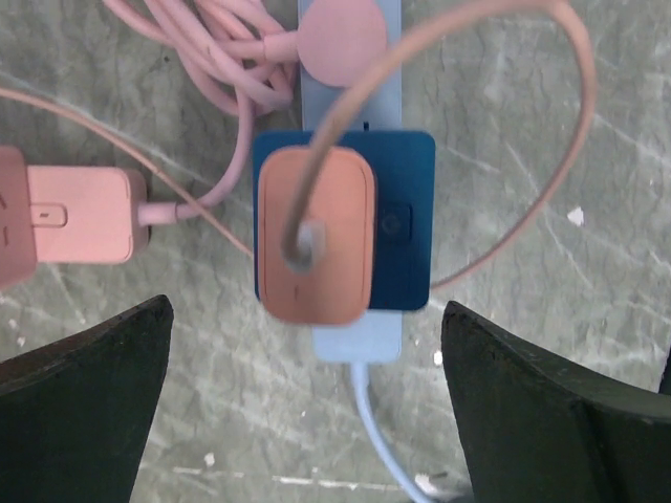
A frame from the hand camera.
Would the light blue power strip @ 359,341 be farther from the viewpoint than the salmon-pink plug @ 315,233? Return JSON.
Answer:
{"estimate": true}
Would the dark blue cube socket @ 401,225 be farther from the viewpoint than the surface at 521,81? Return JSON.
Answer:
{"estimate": false}
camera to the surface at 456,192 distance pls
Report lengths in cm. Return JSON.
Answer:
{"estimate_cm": 23.8}
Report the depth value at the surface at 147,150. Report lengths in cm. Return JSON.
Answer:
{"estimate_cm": 22.4}
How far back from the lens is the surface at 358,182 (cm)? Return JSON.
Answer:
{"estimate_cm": 10.5}
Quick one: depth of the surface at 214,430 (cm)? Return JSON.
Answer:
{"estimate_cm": 25.4}
